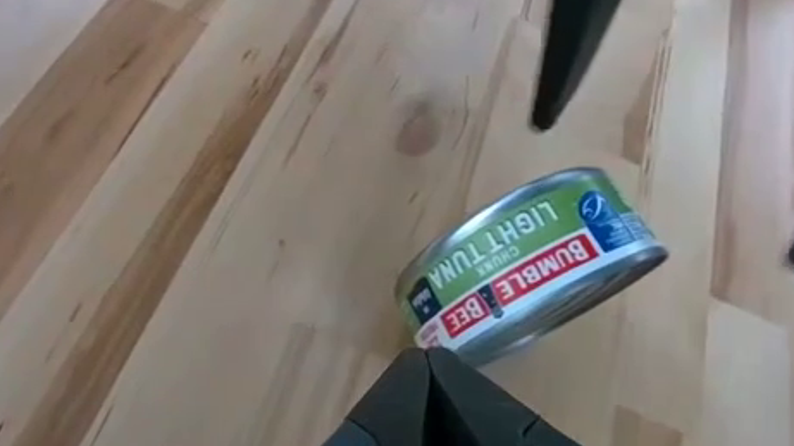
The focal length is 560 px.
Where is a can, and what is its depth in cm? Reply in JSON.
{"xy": [557, 247], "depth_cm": 15.1}
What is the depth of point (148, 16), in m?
0.252
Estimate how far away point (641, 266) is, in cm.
16.1
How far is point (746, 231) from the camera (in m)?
0.281
